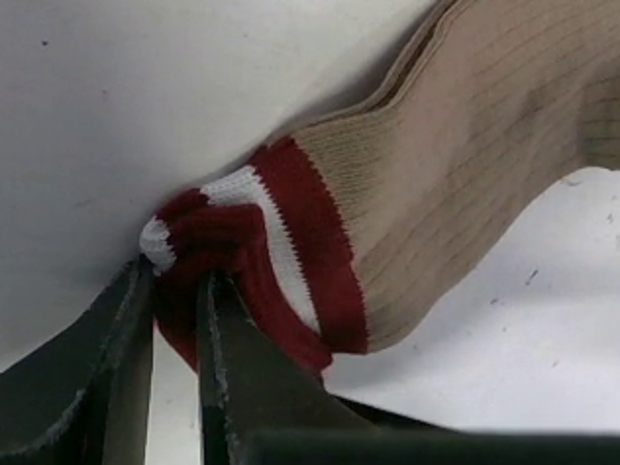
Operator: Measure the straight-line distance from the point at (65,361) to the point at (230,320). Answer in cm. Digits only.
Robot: 2.6
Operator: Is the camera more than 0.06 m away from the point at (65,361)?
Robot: yes
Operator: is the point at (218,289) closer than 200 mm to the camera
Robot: yes
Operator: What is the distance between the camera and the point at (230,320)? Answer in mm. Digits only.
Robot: 110
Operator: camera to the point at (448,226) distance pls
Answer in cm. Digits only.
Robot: 18.8
